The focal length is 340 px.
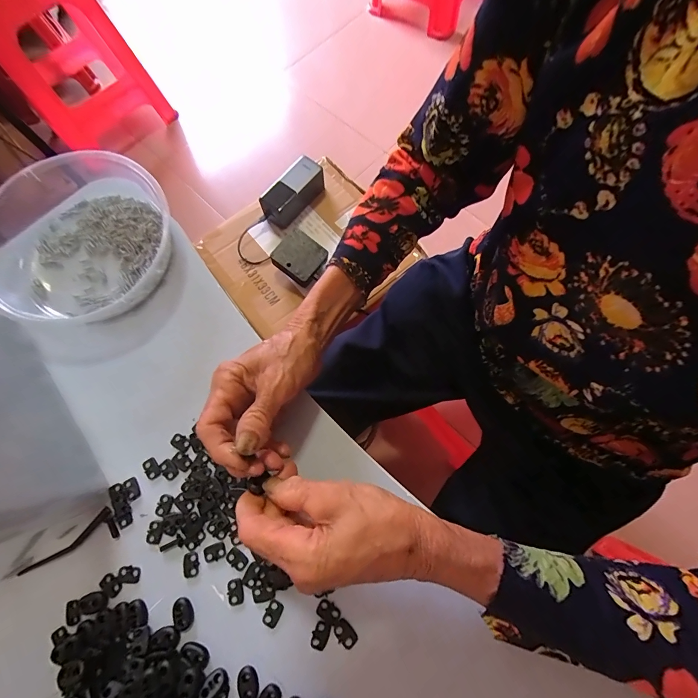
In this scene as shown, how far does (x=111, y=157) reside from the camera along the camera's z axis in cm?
34.7

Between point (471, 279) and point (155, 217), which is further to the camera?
point (471, 279)

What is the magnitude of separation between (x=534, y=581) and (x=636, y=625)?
55 mm

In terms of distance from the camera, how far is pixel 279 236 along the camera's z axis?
2.153ft

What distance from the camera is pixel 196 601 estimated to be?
0.278 meters

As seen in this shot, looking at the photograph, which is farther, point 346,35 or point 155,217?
point 346,35

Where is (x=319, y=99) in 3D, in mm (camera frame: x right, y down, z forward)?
(-133, -1111, 1511)

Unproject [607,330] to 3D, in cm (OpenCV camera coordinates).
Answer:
(18.6, -1.3, 24.4)

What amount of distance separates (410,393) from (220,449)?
11.59 inches

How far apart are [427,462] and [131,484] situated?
82.4 centimetres

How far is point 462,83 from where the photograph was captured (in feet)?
0.877

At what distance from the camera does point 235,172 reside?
5.152 ft

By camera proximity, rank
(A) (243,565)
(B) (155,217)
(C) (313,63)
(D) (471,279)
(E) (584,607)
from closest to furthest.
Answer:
(E) (584,607), (A) (243,565), (B) (155,217), (D) (471,279), (C) (313,63)

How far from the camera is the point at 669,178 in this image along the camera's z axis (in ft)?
0.565

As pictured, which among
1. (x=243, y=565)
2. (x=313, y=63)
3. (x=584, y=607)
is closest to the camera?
(x=584, y=607)

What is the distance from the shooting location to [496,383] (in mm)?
433

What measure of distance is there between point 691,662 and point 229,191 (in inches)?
72.95

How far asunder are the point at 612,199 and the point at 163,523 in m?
0.411

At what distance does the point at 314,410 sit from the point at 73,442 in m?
0.227

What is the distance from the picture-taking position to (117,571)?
0.287m

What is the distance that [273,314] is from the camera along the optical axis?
60.7cm

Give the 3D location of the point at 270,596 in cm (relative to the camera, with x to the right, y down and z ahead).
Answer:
(-6.4, 20.0, 27.5)
